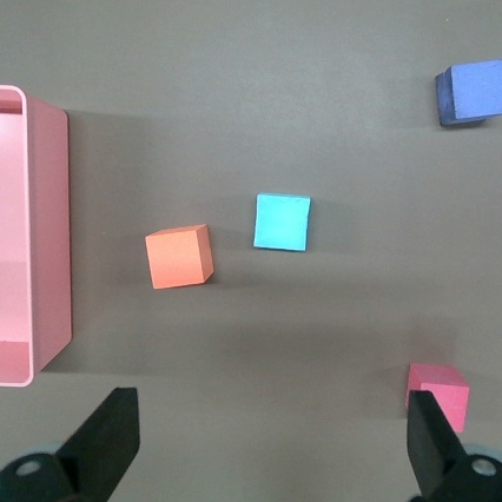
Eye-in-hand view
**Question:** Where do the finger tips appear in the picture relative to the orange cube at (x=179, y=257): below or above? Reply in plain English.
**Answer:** The finger tips appear below the orange cube at (x=179, y=257) in the picture.

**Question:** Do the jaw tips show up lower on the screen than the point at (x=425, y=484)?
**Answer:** No.

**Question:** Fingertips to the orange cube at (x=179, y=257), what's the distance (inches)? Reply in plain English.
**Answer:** The distance separating the orange cube at (x=179, y=257) from the fingertips is 14.9 inches.

